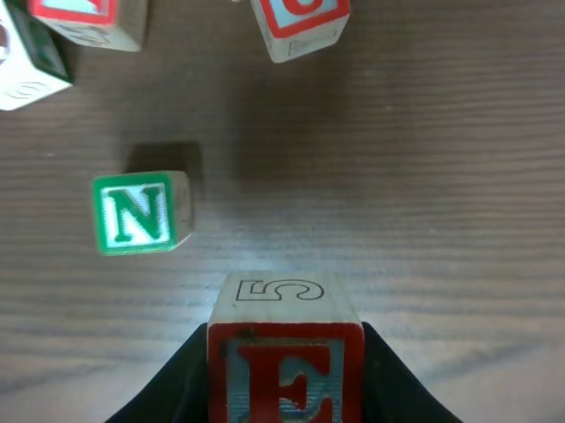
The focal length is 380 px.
What's the 3D distance the spot at pixel 30,340 to the spot at pixel 204,219 in cm? Answer in JSON.
Answer: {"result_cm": 9.9}
What depth does the camera see the spot at pixel 374,287 at in cm? Answer in JSON.
Answer: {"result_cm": 17.6}
Give me the range from the camera to the spot at pixel 74,172. Give it in cm. Answer in JSON.
Answer: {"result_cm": 16.6}
Please report the distance between the lens and the spot at pixel 204,219. Give it in cm. Answer in JSON.
Answer: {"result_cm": 17.0}
What depth does the camera see the spot at pixel 203,203 at in cm? Answer in JSON.
Answer: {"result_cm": 17.0}
